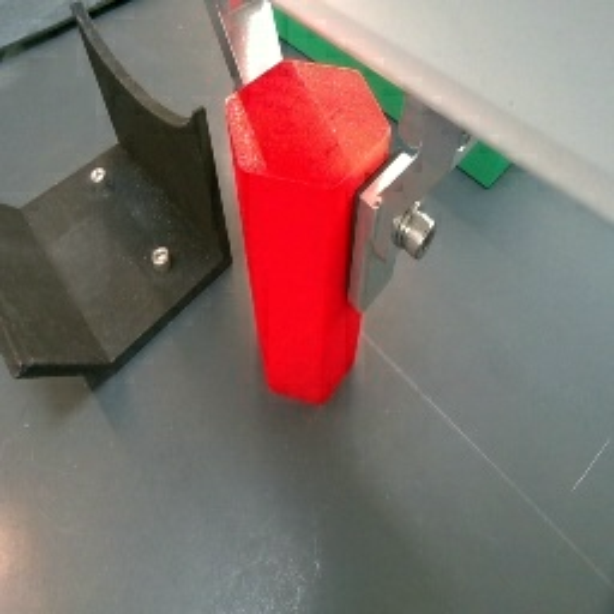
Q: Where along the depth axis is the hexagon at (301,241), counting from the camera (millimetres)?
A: about 117 mm
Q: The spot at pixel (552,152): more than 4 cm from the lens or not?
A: yes
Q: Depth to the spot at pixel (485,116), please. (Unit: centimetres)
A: about 7.0 cm
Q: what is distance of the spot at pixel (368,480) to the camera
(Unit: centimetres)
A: about 16.2 cm
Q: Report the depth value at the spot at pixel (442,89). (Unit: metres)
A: about 0.074 m
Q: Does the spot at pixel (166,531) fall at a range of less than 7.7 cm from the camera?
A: no
